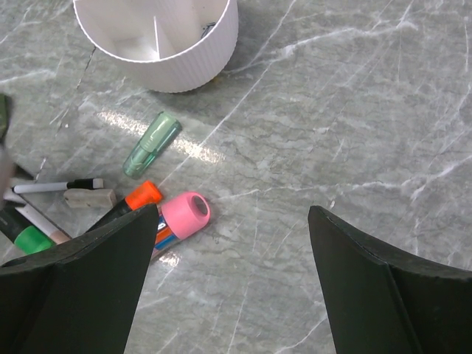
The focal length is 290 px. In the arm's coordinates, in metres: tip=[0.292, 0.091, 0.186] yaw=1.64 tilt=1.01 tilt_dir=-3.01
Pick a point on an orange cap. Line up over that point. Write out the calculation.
Orange cap: pixel (146, 193)
Where the gripper would land: (253, 213)
Error right in the image ≈ -0.117 m
Error up in the image ≈ 0.021 m
Image right, in the arm's axes = (cos(yaw), sin(yaw)) = (cos(1.64), sin(1.64)) = (-0.069, 0.998)
Image up, in the arm's axes = (-sin(yaw), cos(yaw)) = (-0.998, -0.069)
Move = error right × image right + error up × image up = -0.117 × (-0.069, 0.998) + 0.021 × (-0.998, -0.069) = (-0.013, -0.118) m
Target = tip + move = (0.292, 0.091) + (-0.013, -0.118) = (0.279, -0.027) m
Length of the move = √((-0.013)² + (-0.118)²) = 0.119 m
Lined up before the move (within 0.02 m)? 0.119 ≥ 0.02, so no
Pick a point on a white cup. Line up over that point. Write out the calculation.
White cup: pixel (144, 47)
Where the gripper would land: (253, 213)
Error right in the image ≈ -0.130 m
Error up in the image ≈ 0.197 m
Image right, in the arm's axes = (cos(yaw), sin(yaw)) = (cos(1.64), sin(1.64)) = (-0.069, 0.998)
Image up, in the arm's axes = (-sin(yaw), cos(yaw)) = (-0.998, -0.069)
Move = error right × image right + error up × image up = -0.130 × (-0.069, 0.998) + 0.197 × (-0.998, -0.069) = (-0.188, -0.143) m
Target = tip + move = (0.292, 0.091) + (-0.188, -0.143) = (0.104, -0.052) m
Length of the move = √((-0.188)² + (-0.143)²) = 0.236 m
Lined up before the move (within 0.02 m)? 0.236 ≥ 0.02, so no
